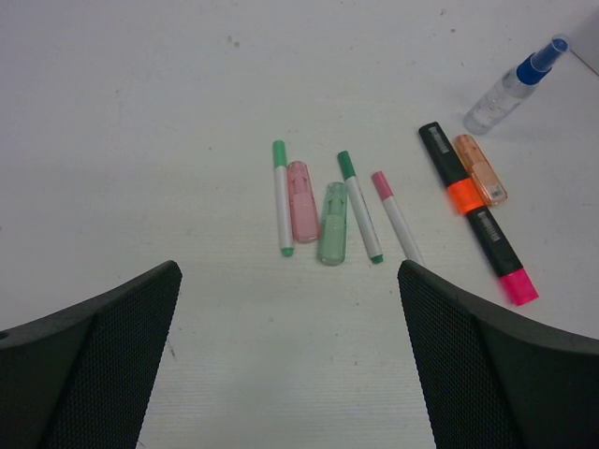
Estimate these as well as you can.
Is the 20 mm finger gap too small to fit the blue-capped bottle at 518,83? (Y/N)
Y
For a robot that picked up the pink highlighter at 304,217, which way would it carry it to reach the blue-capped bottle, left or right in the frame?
right
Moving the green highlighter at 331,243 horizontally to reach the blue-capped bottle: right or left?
right
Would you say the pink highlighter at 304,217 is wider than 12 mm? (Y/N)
Y
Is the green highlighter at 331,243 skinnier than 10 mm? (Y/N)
N
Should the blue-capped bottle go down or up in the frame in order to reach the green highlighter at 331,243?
down
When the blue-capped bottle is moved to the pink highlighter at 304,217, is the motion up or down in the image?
down
